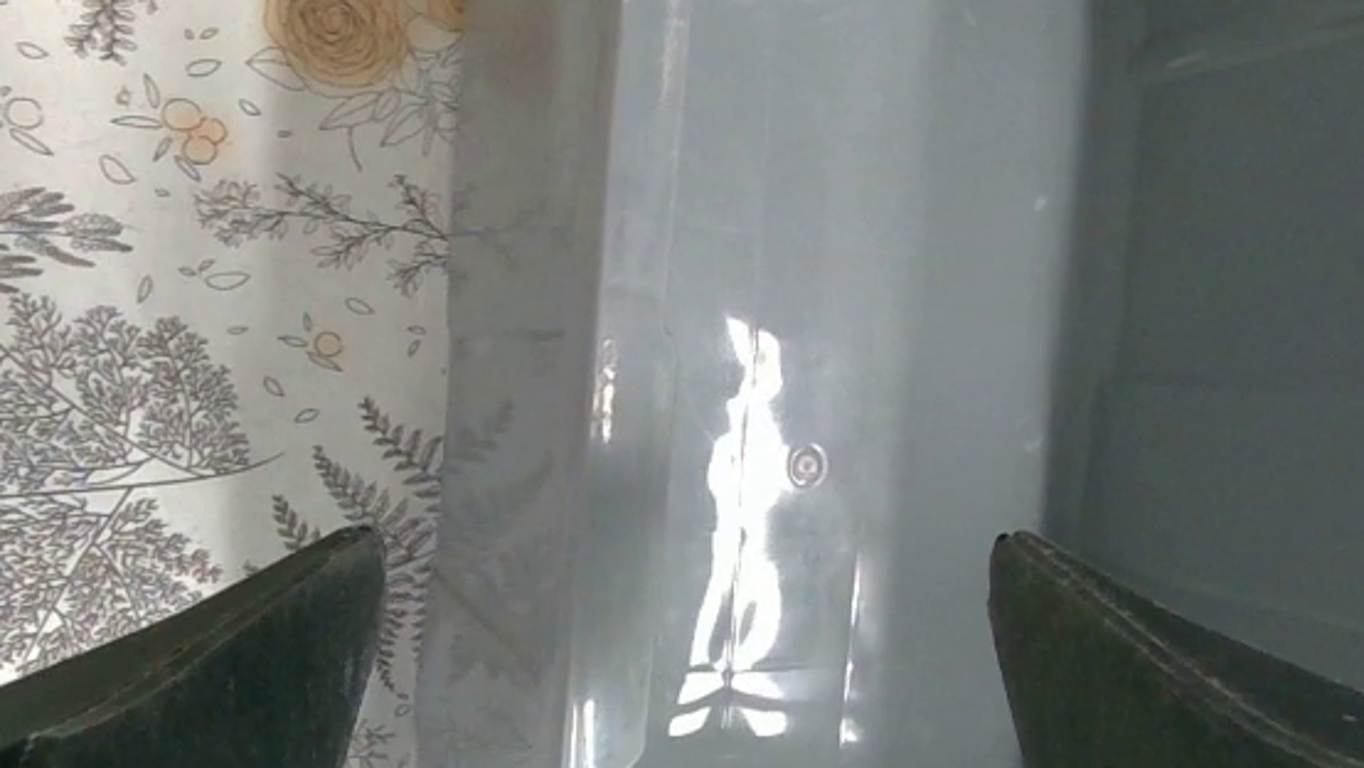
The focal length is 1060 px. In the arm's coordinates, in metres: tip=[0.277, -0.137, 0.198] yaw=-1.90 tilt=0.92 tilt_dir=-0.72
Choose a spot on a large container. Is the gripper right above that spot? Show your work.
Large container: at (1023, 126)
Going straight down, the gripper lands at: (411, 450)
Offset right in the image ≈ 0.237 m
Offset up in the image ≈ 0.120 m
Image right, in the arm's axes = (cos(yaw), sin(yaw)) = (cos(-1.90), sin(-1.90)) = (-0.323, -0.946)
Image up, in the arm's axes = (-sin(yaw), cos(yaw)) = (0.946, -0.323)
Move = offset right * image right + offset up * image up = 0.237 * (-0.323, -0.946) + 0.120 * (0.946, -0.323) = (0.037, -0.263) m
Goal = tip + move = (0.277, -0.137) + (0.037, -0.263) = (0.314, -0.400) m
Length of the move = sqrt(0.037^2 + (-0.263)^2) = 0.266 m
Lined up (within 0.02 m)? 0.266 >= 0.02, so no
